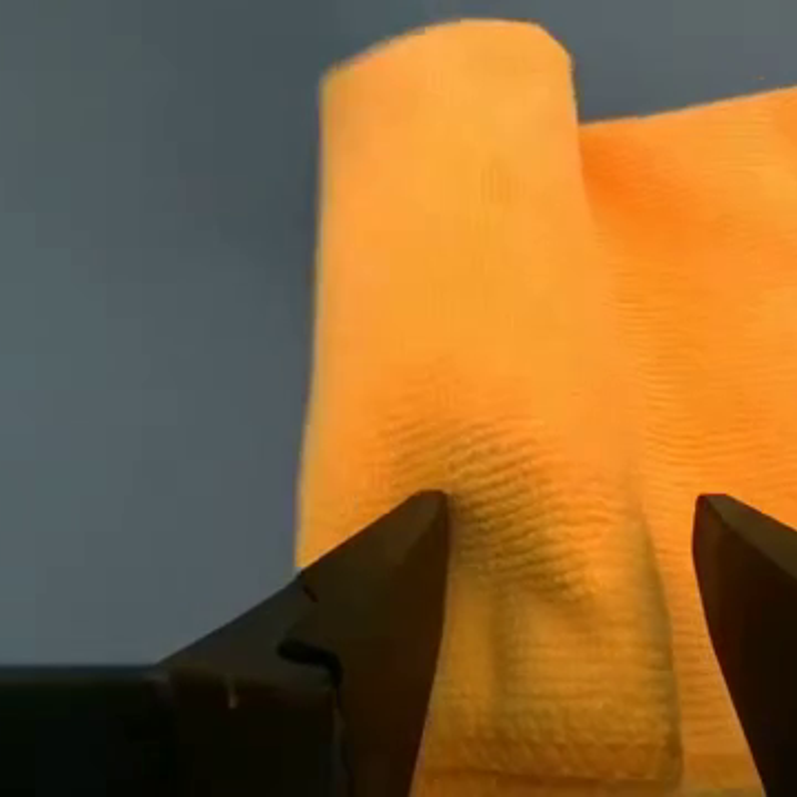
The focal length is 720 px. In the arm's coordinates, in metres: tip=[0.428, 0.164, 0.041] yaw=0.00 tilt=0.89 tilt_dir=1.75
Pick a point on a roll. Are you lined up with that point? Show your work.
Roll: at (450, 333)
Spot straight below the gripper: (568, 525)
Error right in the picture ≈ -0.019 m
Error up in the picture ≈ 0.036 m
Picture right, in the arm's axes = (cos(yaw), sin(yaw)) = (cos(0.00), sin(0.00)) = (1.000, 0.000)
Picture up, in the arm's axes = (-sin(yaw), cos(yaw)) = (0.000, 1.000)
Move = error right · picture right + error up · picture up = -0.019 · (1.000, 0.000) + 0.036 · (0.000, 1.000) = (-0.019, 0.036) m
Target = tip + move = (0.428, 0.164) + (-0.019, 0.036) = (0.409, 0.200) m
Length of the move = √((-0.019)² + 0.036²) = 0.041 m
Lined up (within 0.02 m)? 0.041 ≥ 0.02, so no
